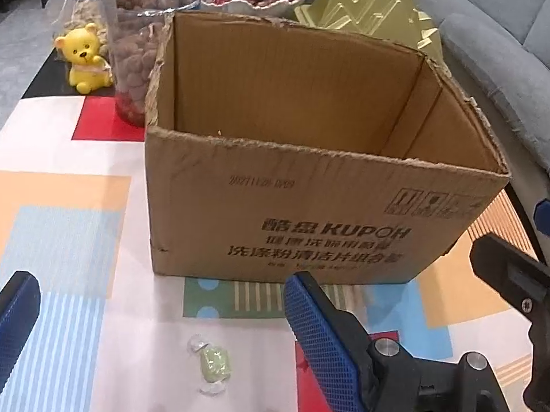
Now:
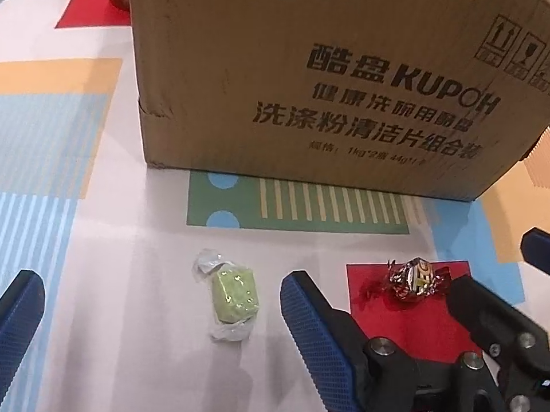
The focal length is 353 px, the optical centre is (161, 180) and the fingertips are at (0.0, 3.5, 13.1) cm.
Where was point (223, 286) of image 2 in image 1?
[207, 358]
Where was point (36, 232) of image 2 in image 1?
[76, 323]
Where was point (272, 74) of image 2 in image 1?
[238, 233]
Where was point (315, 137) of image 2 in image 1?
[271, 260]
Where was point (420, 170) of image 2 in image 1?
[354, 271]
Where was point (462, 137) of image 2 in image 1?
[383, 251]
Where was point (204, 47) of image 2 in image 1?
[194, 221]
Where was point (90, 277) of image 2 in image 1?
[116, 354]
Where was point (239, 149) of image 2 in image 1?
[219, 266]
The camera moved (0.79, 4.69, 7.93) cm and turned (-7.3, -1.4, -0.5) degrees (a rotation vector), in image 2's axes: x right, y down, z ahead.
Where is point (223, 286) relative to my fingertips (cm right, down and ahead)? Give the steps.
Same point in image 1: (207, 358)
Lens distortion: too large to triangulate
Estimated depth ≈ 14.8 cm
Right of the camera ≈ 2.7 cm
Down from the camera ≈ 4.6 cm
Offset = (right, down, depth) − fingertips = (2.7, 4.6, 14.8) − (0.0, 3.5, 13.1) = (2.7, 1.1, 1.7) cm
Would closing now pinch that exact spot? maybe
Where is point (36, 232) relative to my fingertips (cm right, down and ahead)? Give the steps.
Same point in image 1: (76, 323)
Lens distortion: noticeable, but triangulation still works here
With the camera's turn undone = (76, 323) rotated by (7.3, 1.4, 0.5) degrees = (87, 272)
Parallax in x = 87 − 36 = 51 px
Pixels from centre = 87 − 161 = -74 px
Depth = (focal length × move right − pixels from centre × move ahead) / parallax = (353 × 0.79 − (-74) × 7.93) / 51 = (278.87 − (-586.82)) / 51 = 865.69 / 51 = 17.0 cm
Right of the camera ≈ -6.3 cm
Down from the camera ≈ 2.6 cm
Offset = (right, down, depth) − fingertips = (-6.3, 2.6, 17.0) − (0.0, 3.5, 13.1) = (-6.3, -0.9, 3.9) cm
Would closing now pinch that exact spot? no
